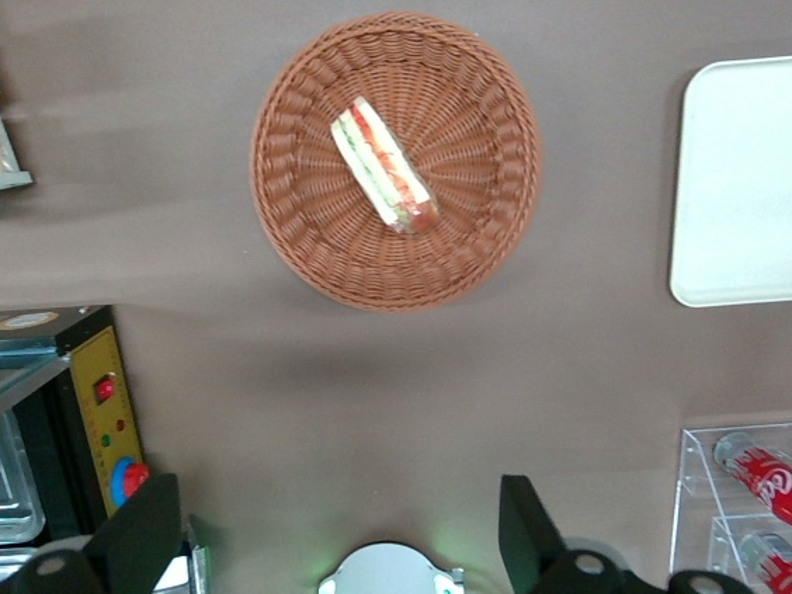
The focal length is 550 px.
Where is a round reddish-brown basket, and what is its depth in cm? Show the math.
Position in the image: (297, 218)
Endpoints: (396, 13), (396, 311)
Size in the image = 311 - 13 = 298 px
True size ~ 29.1 cm
Distance from the camera = focal length * true size / size in the image = 550 * 29.1 / 298 = 53.7 cm
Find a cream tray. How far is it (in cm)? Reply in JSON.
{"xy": [759, 176], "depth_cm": 59.6}
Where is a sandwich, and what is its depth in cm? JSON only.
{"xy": [384, 166], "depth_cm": 52.1}
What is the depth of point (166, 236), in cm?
62.3
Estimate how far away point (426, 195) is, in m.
0.52
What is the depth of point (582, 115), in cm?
58.0
